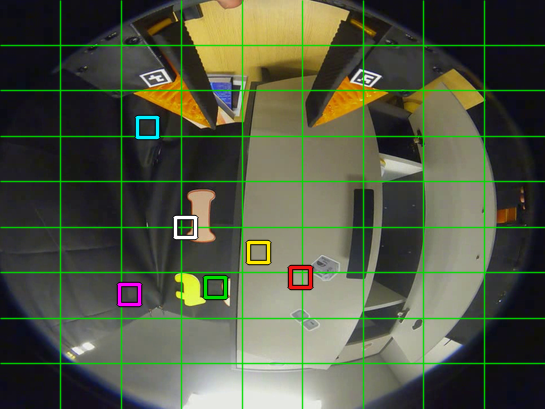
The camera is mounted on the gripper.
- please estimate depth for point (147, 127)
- Around 0.733 m.
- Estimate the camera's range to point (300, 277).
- I'd estimate 0.294 m.
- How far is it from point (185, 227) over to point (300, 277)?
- 0.791 m
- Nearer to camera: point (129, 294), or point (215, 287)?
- Pretty sure it's point (129, 294).
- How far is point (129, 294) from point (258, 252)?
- Approximately 0.886 m.
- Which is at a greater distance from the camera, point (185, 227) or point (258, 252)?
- Point (185, 227).
